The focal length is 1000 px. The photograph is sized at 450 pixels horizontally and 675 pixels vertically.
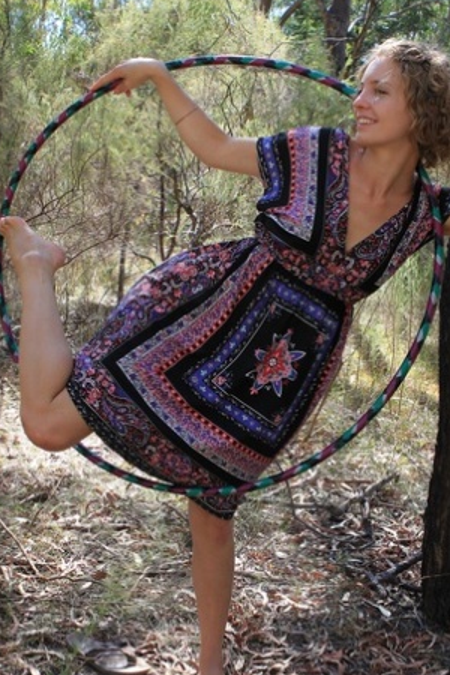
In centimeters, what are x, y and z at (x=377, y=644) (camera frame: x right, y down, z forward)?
(51, 103, 332)

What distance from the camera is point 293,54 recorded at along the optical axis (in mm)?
5611

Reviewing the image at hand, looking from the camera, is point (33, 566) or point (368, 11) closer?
point (33, 566)

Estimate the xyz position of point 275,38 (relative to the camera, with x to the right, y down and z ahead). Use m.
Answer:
(0.26, -1.57, 5.37)

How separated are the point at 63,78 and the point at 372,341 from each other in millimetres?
2811

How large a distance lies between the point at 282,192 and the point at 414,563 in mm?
1835

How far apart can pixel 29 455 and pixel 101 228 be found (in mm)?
1159

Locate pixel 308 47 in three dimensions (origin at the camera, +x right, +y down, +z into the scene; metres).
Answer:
(0.46, -1.61, 5.68)

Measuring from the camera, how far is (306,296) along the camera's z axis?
2.59m

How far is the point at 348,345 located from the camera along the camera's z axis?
22.0 feet

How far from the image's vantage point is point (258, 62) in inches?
113

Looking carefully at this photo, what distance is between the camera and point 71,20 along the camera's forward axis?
5458mm

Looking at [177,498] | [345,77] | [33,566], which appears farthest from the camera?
[345,77]

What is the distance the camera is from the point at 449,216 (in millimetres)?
2543

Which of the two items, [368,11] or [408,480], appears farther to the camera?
[368,11]

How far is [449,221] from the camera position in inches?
100

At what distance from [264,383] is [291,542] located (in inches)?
67.2

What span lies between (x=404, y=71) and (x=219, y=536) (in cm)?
137

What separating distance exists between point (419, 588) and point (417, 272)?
9.25ft

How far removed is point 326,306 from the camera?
102 inches

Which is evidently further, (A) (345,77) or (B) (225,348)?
(A) (345,77)

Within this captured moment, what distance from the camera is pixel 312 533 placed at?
13.8ft

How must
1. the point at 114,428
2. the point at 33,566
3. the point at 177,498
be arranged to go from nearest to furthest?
the point at 114,428 < the point at 33,566 < the point at 177,498
